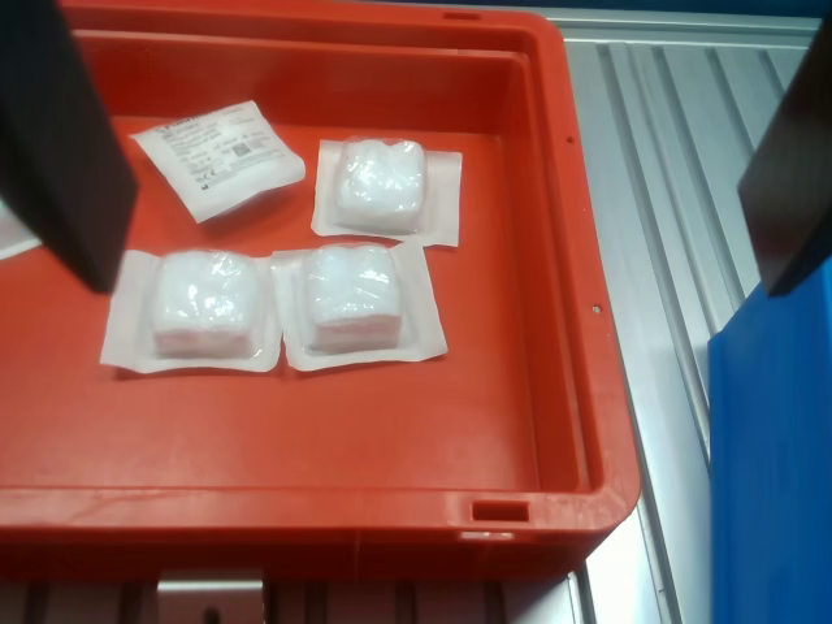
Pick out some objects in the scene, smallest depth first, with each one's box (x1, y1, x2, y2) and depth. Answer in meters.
1. blue plastic bin: [708, 261, 832, 624]; 0.358 m
2. white gauze pack: [100, 251, 281, 373]; 0.388 m
3. red plastic bin: [0, 0, 640, 578]; 0.393 m
4. white gauze pack: [272, 243, 447, 370]; 0.394 m
5. white gauze pack: [0, 198, 40, 260]; 0.427 m
6. white gauze pack: [133, 101, 306, 222]; 0.438 m
7. white gauze pack: [312, 139, 462, 247]; 0.444 m

